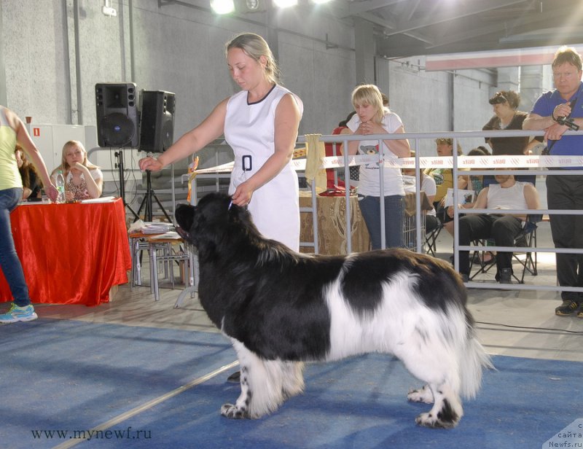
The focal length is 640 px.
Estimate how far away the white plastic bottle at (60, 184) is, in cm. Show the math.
Edge pixels: (59, 170), (60, 203)
Real span ≈ 29.9 cm
Span in pixels = √((60 - 59)² + (203 - 170)²) = 33 px
Distance from the camera = focal length · real span / span in pixels = 640 · 29.9 / 33 = 579.9 cm
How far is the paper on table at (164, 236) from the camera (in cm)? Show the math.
Edge pixels: (150, 237), (181, 237)
Real span ≈ 28.3 cm
Span in pixels = 181 - 150 = 31 px
Distance from the camera = focal length · real span / span in pixels = 640 · 28.3 / 31 = 584.3 cm
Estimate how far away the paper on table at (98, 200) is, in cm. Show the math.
Edge pixels: (81, 201), (115, 198)
Real span ≈ 30.7 cm
Span in pixels = √((115 - 81)² + (201 - 198)²) = 34 px
Distance from the camera = focal length · real span / span in pixels = 640 · 30.7 / 34 = 577.9 cm
